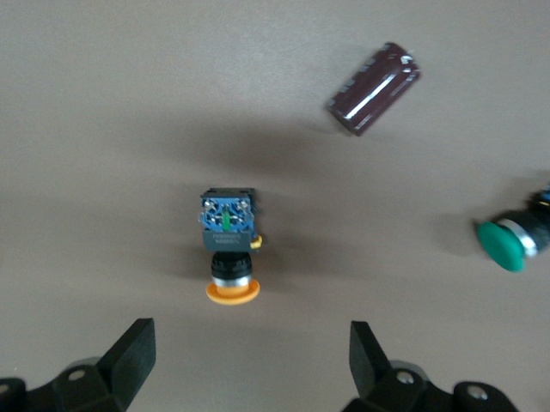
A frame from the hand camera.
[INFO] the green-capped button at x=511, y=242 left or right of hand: right
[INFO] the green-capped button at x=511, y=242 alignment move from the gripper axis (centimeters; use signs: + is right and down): [17, -3]
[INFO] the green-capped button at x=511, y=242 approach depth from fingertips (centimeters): 6
